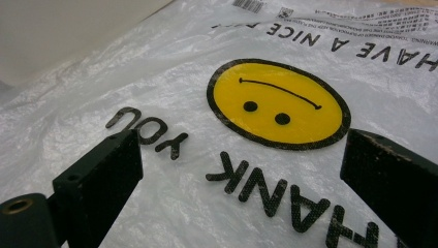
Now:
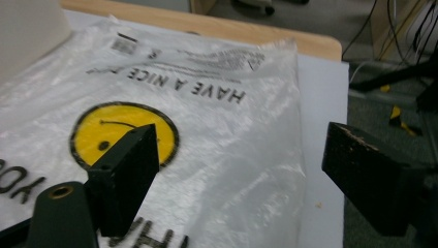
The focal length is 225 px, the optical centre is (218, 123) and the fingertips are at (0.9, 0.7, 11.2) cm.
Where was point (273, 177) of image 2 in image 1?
out of view
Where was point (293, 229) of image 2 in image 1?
out of view
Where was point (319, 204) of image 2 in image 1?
out of view
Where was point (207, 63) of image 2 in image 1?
[363, 24]
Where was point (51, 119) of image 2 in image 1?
[181, 72]
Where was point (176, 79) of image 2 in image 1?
[333, 37]
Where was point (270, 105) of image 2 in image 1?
out of view
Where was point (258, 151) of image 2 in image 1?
out of view
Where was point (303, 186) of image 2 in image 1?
out of view
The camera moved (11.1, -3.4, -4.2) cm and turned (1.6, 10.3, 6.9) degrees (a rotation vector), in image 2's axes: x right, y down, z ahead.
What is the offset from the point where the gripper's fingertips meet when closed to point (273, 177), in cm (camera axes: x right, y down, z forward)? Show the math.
Match in image 1: out of view, so can't triangulate
Depth ~ 20.7 cm
Right of the camera = (x - centre x) * depth / focal length = (273 - 218) * 20.7 / 225 = 5.1 cm
Down from the camera = (y - centre y) * depth / focal length = (177 - 123) * 20.7 / 225 = 5.0 cm
From the fingertips = (right, down, depth) - fingertips = (5.1, 5.0, 20.7) - (0.9, 0.7, 11.2) = (4.2, 4.3, 9.5) cm
Between the fingers? no
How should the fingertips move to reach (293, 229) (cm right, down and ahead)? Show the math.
Match in image 1: out of view, so can't triangulate
Depth ~ 17.9 cm
Right of the camera = (x - centre x) * depth / focal length = (293 - 218) * 17.9 / 225 = 6.0 cm
Down from the camera = (y - centre y) * depth / focal length = (229 - 123) * 17.9 / 225 = 8.4 cm
From the fingertips = (right, down, depth) - fingertips = (6.0, 8.4, 17.9) - (0.9, 0.7, 11.2) = (5.1, 7.7, 6.7) cm
Between the fingers? no
